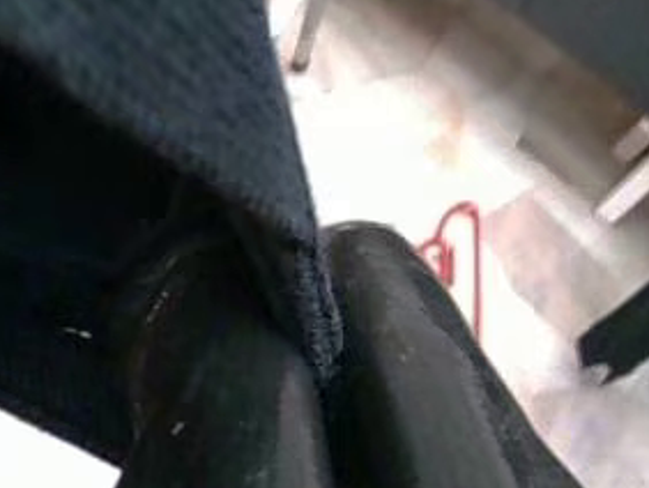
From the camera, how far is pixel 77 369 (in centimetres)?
9.1

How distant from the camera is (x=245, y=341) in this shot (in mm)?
64

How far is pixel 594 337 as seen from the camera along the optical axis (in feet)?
4.340

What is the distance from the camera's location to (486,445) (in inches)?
2.50
